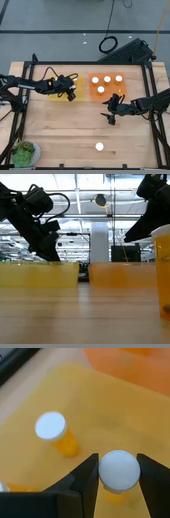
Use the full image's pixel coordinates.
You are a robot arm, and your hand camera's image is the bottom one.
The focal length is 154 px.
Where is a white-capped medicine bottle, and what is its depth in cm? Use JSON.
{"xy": [118, 471], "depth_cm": 9.3}
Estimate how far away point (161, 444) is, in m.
0.18
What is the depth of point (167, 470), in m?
0.08
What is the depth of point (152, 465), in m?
0.08
